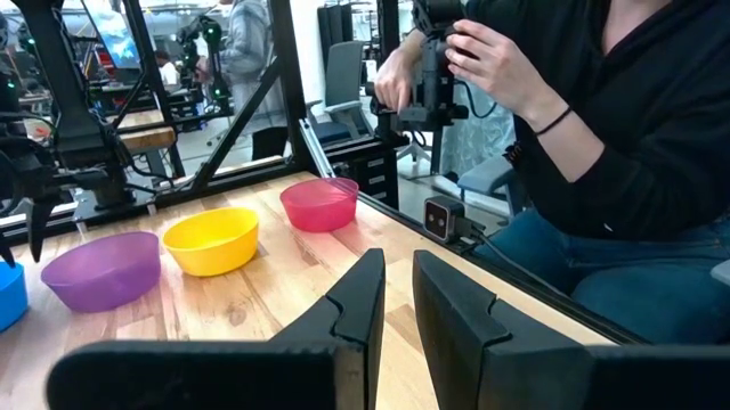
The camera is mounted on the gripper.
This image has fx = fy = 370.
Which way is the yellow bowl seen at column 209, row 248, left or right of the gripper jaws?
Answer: left
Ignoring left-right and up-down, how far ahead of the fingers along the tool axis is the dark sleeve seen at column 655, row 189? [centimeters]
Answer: 29.4 centimeters
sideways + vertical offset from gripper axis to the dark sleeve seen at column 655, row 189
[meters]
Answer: right 0.308 meters; down 0.062 meters
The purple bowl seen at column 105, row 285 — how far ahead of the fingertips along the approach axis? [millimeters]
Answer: 240 millimeters
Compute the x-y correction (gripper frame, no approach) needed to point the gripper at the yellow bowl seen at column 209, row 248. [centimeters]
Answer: left 19.2 centimeters; down 13.0 centimeters
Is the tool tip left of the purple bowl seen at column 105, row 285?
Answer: no
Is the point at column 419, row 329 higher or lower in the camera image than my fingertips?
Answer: lower
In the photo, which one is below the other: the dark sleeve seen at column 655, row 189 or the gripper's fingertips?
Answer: the gripper's fingertips
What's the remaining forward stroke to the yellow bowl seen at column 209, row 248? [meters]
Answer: 0.283 meters
